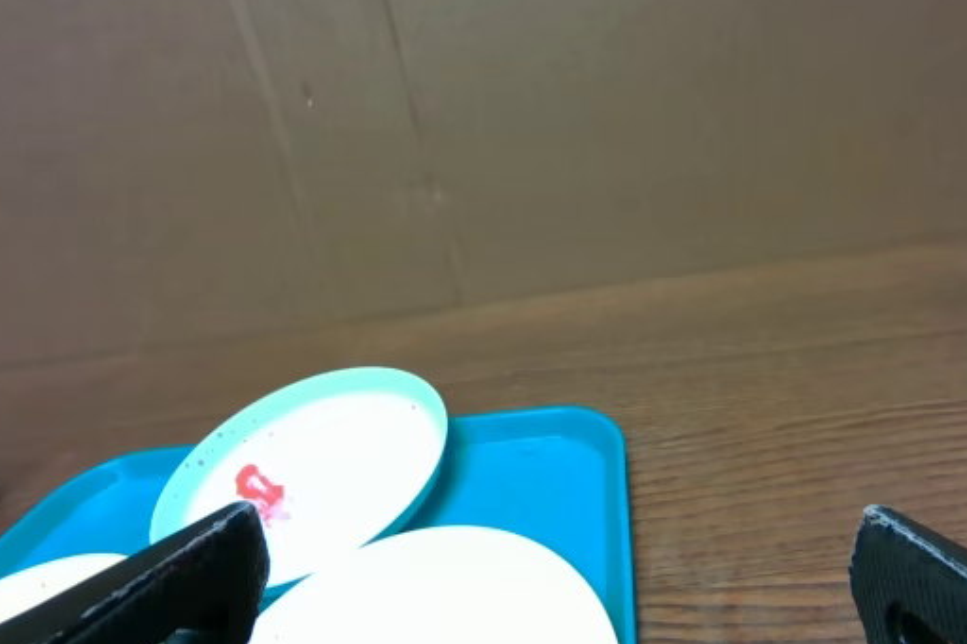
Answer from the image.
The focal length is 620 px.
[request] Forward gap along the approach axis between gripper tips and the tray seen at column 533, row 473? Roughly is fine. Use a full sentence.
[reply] Looking down the gripper's axis, the fingertips are behind the tray seen at column 533, row 473 by 24 cm.
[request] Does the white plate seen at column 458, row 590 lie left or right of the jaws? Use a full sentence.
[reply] For alignment with the white plate seen at column 458, row 590, the direction of travel is left.
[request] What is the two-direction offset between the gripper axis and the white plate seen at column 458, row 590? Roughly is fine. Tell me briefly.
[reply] Move the gripper 5 cm left and 18 cm down.
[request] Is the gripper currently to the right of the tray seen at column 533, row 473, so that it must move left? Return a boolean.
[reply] true
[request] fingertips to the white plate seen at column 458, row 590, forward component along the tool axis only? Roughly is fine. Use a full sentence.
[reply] The gripper's remaining advance to be level with the white plate seen at column 458, row 590 is 15 cm.
